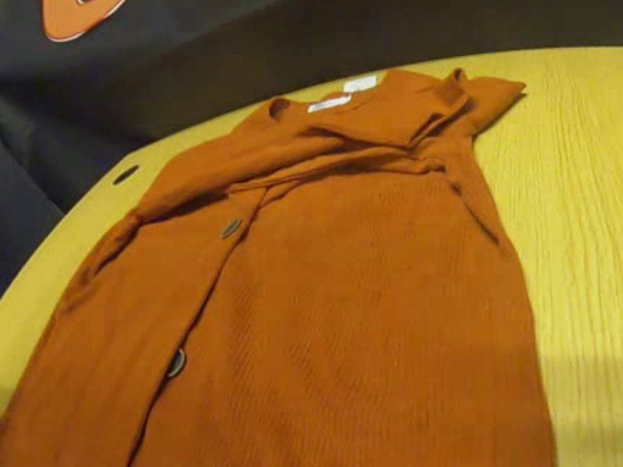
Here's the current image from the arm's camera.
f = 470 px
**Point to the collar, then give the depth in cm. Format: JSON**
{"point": [345, 98], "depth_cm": 57}

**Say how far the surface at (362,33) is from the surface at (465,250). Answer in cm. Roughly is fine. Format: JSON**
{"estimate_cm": 52}

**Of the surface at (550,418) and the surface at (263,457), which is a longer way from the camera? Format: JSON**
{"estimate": "surface at (263,457)"}

